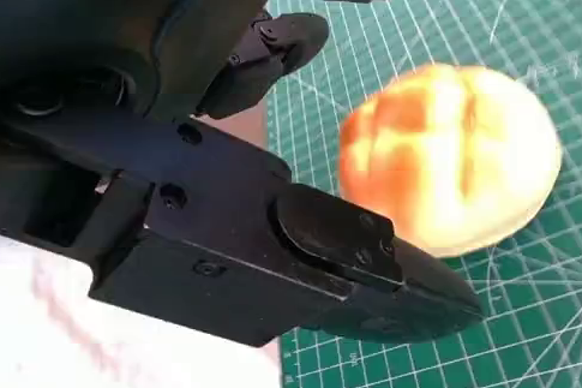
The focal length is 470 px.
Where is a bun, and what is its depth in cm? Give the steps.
Position in the image: (451, 160)
Edge pixels: (369, 95), (535, 213)
Size in pixels = √((535 − 369)² + (213 − 95)²) = 204 px
Real size ≈ 6.9 cm
Depth = focal length × real size ÷ size in pixels = 470 × 6.9 ÷ 204 = 15.9 cm
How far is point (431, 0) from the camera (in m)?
0.25
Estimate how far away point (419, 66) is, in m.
0.23
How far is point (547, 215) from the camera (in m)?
0.16
